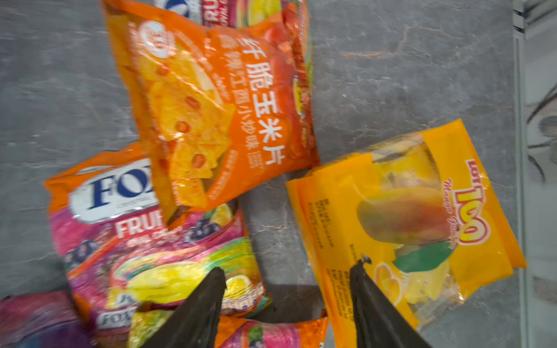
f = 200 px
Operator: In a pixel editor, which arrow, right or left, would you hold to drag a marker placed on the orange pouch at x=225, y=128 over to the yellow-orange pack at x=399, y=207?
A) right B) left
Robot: A)
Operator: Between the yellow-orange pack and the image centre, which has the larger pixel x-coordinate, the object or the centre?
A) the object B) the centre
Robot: A)
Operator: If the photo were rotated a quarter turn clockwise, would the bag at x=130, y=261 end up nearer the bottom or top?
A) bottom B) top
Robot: B)
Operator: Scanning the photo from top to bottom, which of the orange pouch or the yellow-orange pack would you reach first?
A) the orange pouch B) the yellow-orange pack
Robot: A)
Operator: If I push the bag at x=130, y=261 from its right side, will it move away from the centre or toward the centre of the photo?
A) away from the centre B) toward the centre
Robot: A)
